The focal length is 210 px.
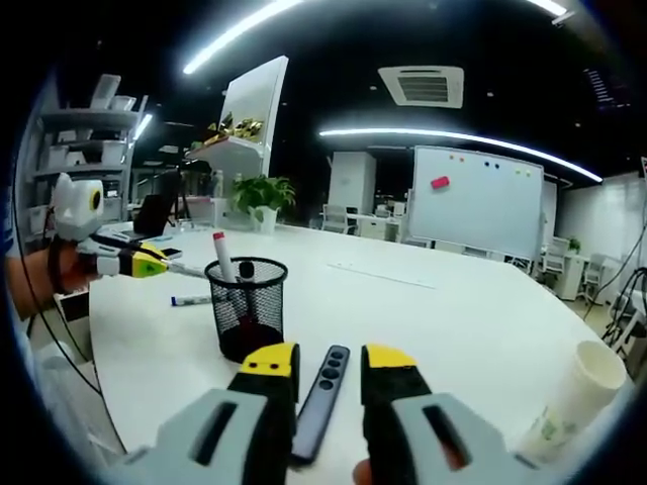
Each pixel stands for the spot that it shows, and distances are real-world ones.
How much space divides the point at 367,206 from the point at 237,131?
17.312 feet

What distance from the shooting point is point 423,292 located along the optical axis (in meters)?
0.437

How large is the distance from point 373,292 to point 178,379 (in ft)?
1.229

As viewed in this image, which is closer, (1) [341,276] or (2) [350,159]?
(1) [341,276]

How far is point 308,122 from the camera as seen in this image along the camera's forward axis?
382.9 cm

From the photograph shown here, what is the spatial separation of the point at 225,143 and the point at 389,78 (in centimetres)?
196.9

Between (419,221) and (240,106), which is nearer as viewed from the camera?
(419,221)

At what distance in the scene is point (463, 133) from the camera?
9.845 feet

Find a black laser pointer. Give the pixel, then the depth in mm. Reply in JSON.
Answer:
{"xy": [322, 393], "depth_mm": 151}

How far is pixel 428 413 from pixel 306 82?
3.351 m

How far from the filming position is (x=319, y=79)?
7.540 feet

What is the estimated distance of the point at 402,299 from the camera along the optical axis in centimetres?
39.6

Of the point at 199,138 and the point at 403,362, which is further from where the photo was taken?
the point at 199,138

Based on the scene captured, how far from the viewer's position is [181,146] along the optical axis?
0.980m

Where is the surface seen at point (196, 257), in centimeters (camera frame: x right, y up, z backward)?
(-38.9, -4.0, -52.1)

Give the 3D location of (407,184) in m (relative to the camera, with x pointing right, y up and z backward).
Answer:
(2.138, 1.670, -5.629)

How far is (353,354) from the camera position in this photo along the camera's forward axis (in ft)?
0.745

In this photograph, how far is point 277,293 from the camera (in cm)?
19.7

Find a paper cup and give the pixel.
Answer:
(567, 400)
